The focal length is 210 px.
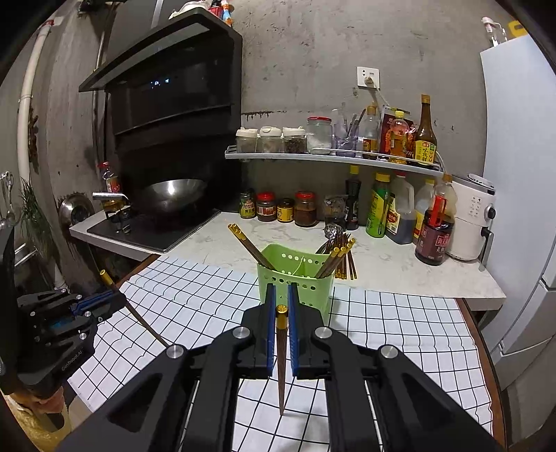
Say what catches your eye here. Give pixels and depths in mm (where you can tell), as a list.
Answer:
- green perforated holder (296,278)
- white air fryer (470,223)
- fridge (521,173)
- checked cloth (399,323): 389 mm
- wok (172,195)
- wall shelf (333,158): 653 mm

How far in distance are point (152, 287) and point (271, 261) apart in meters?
0.336

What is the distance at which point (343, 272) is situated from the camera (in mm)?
570

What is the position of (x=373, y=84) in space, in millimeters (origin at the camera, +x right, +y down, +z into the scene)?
(352, -580, 600)

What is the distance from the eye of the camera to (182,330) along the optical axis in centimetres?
37.9

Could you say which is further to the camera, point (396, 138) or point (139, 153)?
point (139, 153)

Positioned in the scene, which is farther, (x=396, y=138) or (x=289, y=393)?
(x=396, y=138)

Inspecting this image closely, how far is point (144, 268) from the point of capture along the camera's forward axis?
0.563 meters

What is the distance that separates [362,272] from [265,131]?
571 mm

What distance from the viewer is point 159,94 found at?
75.2 cm

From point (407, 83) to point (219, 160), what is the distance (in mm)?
864

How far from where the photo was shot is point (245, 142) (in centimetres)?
74.3

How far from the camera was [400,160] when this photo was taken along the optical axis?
0.614 m

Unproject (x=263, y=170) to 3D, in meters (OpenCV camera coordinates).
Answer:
(-0.072, -0.284, 0.880)

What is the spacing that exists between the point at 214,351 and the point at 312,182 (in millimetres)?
833

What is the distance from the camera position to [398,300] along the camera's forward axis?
45.8 centimetres

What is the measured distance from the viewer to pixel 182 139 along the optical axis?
86.7 cm

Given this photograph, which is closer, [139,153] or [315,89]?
[315,89]
